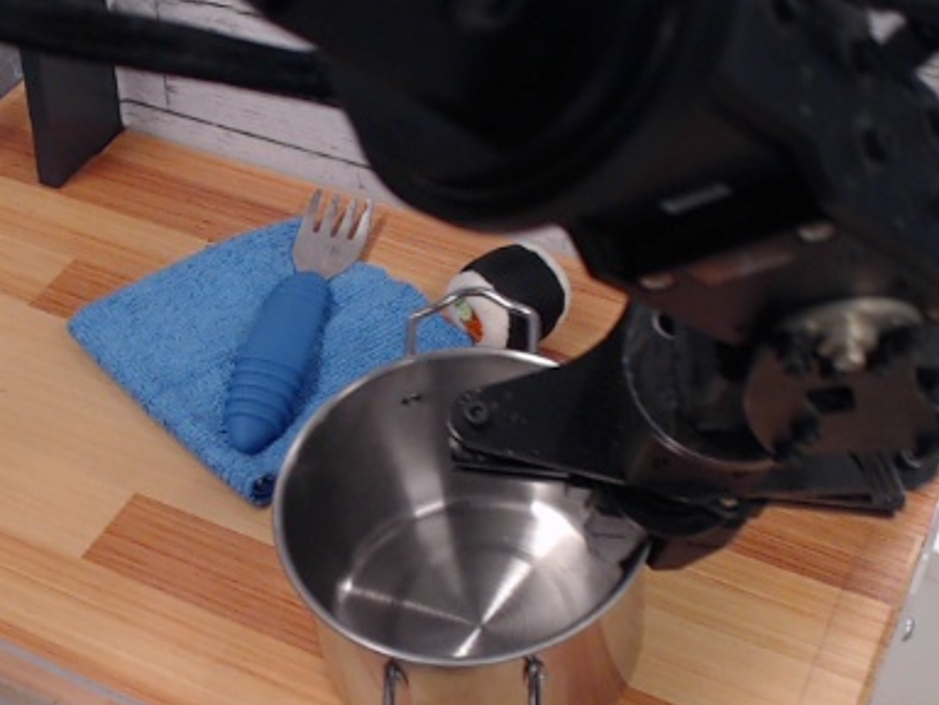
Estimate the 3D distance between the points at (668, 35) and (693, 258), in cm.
4.9
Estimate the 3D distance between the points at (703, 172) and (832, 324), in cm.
4.1
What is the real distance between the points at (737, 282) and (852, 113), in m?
0.025
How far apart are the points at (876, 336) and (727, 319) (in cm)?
2.2
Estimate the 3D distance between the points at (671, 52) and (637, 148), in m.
0.010
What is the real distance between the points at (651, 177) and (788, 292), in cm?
3.1
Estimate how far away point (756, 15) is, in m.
0.164
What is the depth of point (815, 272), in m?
0.190
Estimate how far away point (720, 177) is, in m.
0.177
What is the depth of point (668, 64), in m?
0.143
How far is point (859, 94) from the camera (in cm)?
18.3
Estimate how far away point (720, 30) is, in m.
0.144
